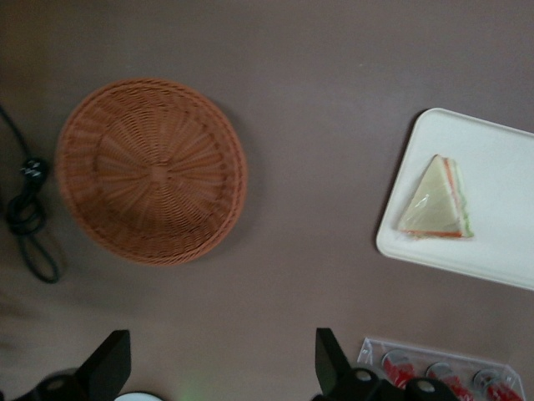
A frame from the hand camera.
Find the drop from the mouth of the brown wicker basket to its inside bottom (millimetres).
47
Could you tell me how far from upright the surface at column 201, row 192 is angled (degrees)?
85
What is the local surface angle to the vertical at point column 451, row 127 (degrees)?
90
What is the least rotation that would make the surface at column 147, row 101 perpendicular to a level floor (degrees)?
55
